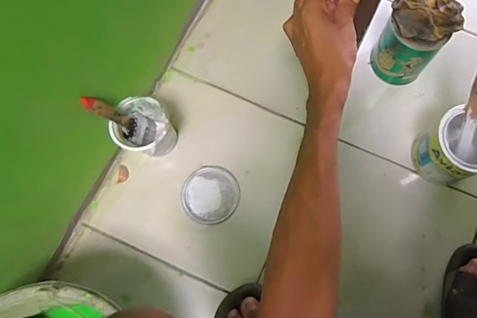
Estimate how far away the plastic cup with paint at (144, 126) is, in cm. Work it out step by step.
Edges: (108, 132), (177, 133)
Physical span ≈ 11.1 cm
Apparent span = √((177 − 108)² + (133 − 132)²) = 69 px
Focal length ≈ 390 px
Distance from the camera = focal length × physical span ÷ apparent span = 390 × 11.1 ÷ 69 = 62.7 cm
